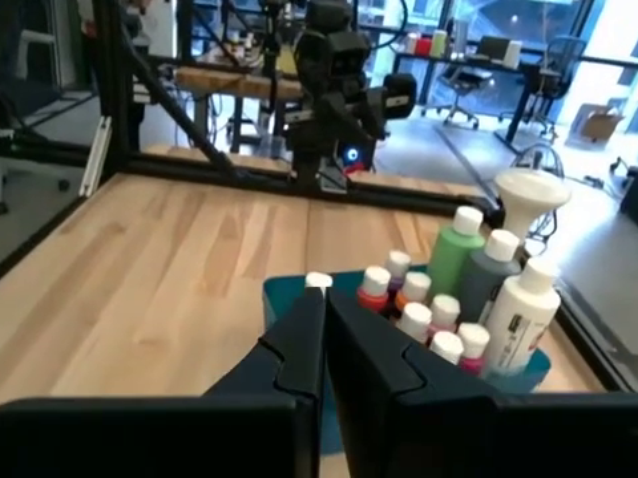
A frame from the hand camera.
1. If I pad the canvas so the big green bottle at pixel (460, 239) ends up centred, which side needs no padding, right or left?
Left
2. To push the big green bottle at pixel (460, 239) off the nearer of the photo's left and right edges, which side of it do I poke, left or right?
Left
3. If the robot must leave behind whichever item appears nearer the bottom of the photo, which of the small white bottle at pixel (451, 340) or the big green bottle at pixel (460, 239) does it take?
The big green bottle
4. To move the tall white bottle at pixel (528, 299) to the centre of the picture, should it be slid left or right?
Left
